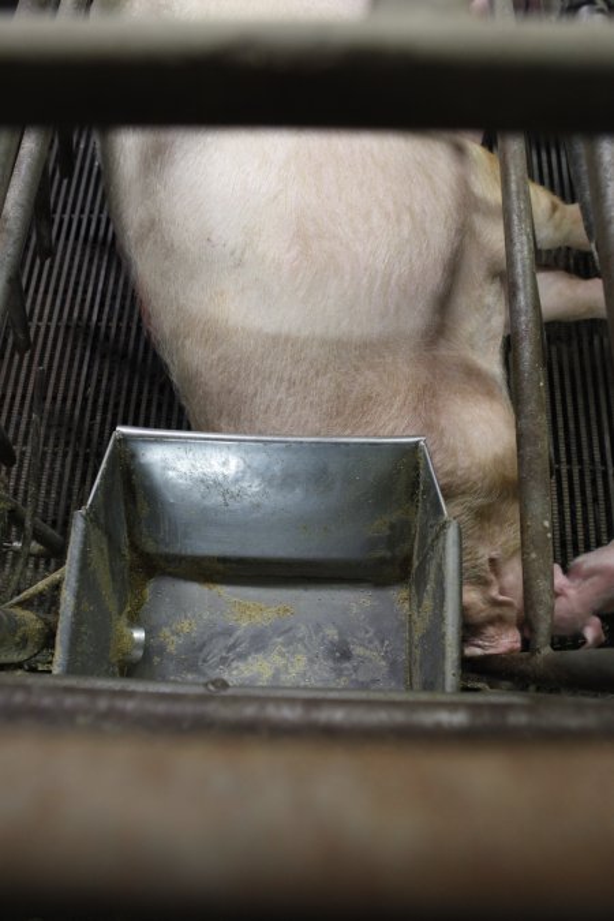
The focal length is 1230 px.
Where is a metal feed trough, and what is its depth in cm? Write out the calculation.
Pixel: (265, 566)
Opposite edges: (68, 561), (459, 572)
Size in the image = √((459 − 68)² + (572 − 561)²) = 391 px
Real size ≈ 37.0 cm
Distance = focal length × real size / size in the image = 1230 × 37.0 / 391 = 116.4 cm
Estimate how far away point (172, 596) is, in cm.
120.5
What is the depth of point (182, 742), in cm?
58.5
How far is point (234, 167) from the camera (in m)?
1.222
